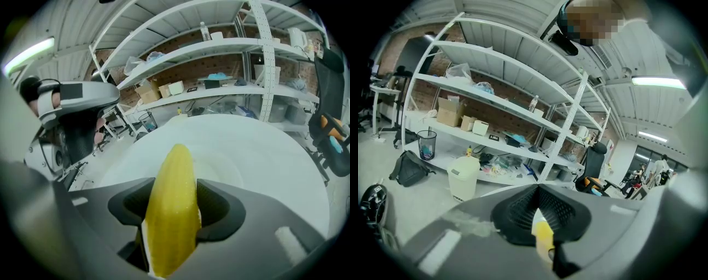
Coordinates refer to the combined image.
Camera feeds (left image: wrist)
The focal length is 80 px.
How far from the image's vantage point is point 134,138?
5.549 ft

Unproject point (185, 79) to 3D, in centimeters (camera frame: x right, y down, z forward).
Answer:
(15.8, -93.0, 113.3)

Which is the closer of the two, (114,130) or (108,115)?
(108,115)

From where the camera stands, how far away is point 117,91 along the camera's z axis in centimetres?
8.6

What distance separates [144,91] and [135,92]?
0.963 m

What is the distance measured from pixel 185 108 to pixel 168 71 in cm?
68.3

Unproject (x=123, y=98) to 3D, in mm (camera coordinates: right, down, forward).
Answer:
(-1327, -1037, 1789)

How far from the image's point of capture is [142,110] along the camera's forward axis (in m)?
1.058

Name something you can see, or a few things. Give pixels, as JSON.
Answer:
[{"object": "shallow white plate", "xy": [226, 163]}]

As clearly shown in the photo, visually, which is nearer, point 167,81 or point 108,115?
point 167,81

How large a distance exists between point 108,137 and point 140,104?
7.440ft

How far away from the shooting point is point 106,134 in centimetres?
251.7

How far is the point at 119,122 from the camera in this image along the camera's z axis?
2510 mm

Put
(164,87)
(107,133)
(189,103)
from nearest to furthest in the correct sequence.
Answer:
1. (164,87)
2. (189,103)
3. (107,133)

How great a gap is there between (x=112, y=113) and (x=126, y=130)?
0.786m

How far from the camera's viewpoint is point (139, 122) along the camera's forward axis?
2030 millimetres

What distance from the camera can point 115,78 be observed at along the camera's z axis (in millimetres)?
1450

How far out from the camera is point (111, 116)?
8.052 feet
